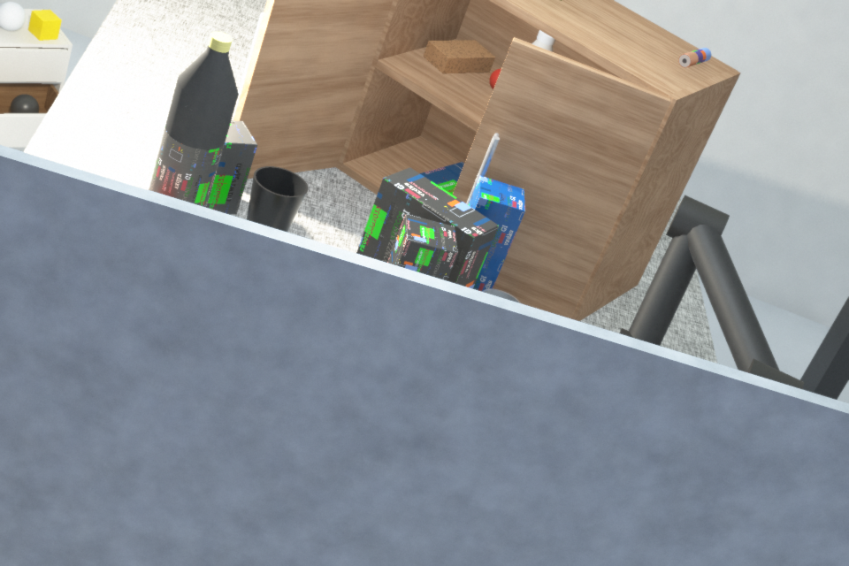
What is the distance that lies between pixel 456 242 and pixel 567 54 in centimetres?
60.6

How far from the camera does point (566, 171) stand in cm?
216.0

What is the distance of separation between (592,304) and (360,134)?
0.491 metres

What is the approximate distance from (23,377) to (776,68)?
3.138 metres

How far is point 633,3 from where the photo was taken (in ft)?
13.939

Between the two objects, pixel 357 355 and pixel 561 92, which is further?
pixel 561 92

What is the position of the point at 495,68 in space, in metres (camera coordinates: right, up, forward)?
(0.122, 0.367, 2.498)

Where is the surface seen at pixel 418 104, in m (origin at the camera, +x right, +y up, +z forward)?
(-0.010, 0.315, 2.576)

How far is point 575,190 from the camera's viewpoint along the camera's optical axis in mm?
2173

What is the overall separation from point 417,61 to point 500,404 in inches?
38.55

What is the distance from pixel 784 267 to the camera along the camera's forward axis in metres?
4.562

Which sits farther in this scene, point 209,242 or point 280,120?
point 280,120

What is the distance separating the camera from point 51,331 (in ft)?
5.092

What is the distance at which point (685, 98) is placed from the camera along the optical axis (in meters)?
2.120

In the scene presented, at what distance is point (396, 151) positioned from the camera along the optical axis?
8.433 feet

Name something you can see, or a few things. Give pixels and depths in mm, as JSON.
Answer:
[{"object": "box", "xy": [459, 57], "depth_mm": 2407}, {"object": "battery", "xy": [694, 57], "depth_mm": 2208}]

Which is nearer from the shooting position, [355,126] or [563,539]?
[563,539]

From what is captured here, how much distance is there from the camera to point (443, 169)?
252.4cm
